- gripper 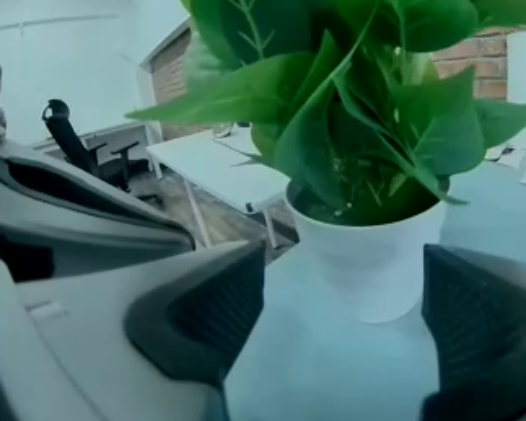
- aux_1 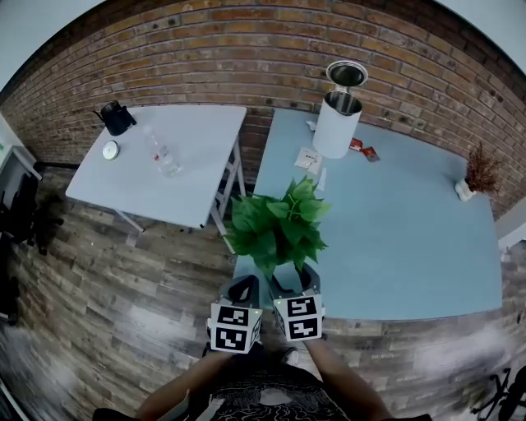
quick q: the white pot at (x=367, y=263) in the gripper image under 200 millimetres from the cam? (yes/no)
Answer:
Yes
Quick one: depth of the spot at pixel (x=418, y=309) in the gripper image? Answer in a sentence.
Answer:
The camera sees the spot at pixel (x=418, y=309) in the gripper image at a depth of 153 millimetres.
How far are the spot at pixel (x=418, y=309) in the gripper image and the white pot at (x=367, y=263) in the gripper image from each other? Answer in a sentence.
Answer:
distance from the spot at pixel (x=418, y=309) in the gripper image to the white pot at (x=367, y=263) in the gripper image is roughly 75 millimetres
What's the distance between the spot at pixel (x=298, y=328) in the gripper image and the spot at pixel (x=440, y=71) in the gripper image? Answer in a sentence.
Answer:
In the real scene, the spot at pixel (x=298, y=328) in the gripper image and the spot at pixel (x=440, y=71) in the gripper image are separated by 698 millimetres, point to point.
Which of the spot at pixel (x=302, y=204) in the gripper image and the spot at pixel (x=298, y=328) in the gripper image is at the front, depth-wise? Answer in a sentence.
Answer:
Comparing how far the spot at pixel (x=302, y=204) in the gripper image and the spot at pixel (x=298, y=328) in the gripper image are from the camera, the nearer is the spot at pixel (x=302, y=204) in the gripper image.
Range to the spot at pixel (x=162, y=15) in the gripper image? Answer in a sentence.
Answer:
The camera is separated from the spot at pixel (x=162, y=15) in the gripper image by 1598 millimetres.
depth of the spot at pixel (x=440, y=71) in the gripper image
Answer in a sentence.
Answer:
Relative to the camera, the spot at pixel (x=440, y=71) in the gripper image sits at a depth of 473 millimetres.
